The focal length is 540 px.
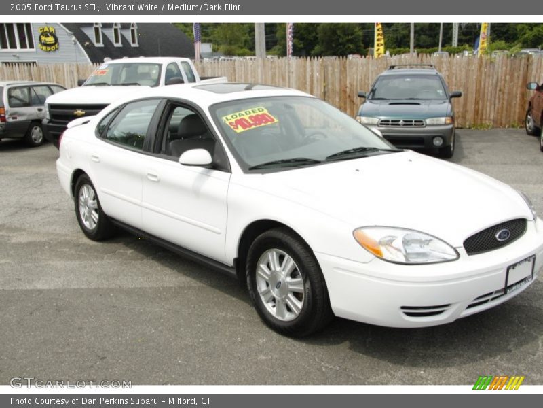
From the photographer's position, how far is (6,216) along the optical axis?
714cm

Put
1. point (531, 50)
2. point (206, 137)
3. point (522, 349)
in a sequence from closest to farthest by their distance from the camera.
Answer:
1. point (522, 349)
2. point (206, 137)
3. point (531, 50)

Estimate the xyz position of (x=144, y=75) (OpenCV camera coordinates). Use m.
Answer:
(-2.73, -2.76, 11.52)

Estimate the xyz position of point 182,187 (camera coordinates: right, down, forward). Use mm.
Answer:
(-730, -136, 4395)

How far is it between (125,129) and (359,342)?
312 centimetres

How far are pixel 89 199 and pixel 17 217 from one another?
1.86 m

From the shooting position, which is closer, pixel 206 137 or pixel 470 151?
pixel 206 137

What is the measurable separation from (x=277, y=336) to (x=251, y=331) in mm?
214

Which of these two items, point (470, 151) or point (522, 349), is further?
point (470, 151)

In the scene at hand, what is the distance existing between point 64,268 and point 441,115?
726cm

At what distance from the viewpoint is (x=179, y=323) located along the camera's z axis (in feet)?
13.2

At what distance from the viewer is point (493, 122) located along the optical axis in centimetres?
1514

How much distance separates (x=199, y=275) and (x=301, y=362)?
5.91 feet

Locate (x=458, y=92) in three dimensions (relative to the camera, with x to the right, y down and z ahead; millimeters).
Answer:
(3989, -2367, 11469)

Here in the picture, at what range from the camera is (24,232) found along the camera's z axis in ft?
21.0

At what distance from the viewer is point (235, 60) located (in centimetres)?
1620

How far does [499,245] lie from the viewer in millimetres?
3455

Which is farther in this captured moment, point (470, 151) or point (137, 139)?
point (470, 151)

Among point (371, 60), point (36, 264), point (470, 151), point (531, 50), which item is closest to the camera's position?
point (36, 264)

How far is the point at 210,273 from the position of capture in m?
5.01

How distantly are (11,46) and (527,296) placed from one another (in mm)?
45027

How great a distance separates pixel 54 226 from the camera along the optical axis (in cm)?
662

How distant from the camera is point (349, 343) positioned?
367 cm
